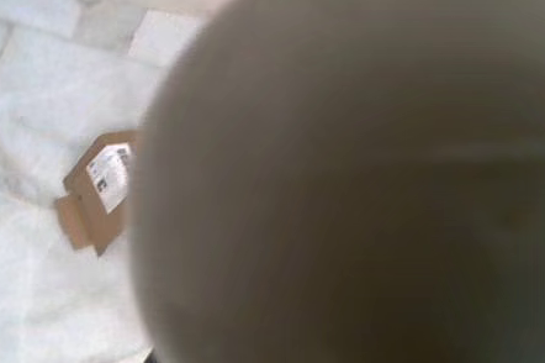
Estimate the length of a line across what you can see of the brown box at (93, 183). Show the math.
True span ≈ 17.6 cm
Opposite edges: (84, 248), (100, 136)
Span in the image = sqrt((100 - 84)^2 + (248 - 136)^2) = 113 px
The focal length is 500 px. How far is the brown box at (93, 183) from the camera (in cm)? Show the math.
Distance from the camera = focal length * true span / span in the image = 500 * 17.6 / 113 = 77.9 cm
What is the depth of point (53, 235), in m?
0.79
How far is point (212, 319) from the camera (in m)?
0.07
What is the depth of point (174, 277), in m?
0.08
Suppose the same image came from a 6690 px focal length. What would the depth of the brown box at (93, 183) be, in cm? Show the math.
Distance from the camera = focal length * true span / span in the image = 6690 * 17.6 / 113 = 1042.0 cm
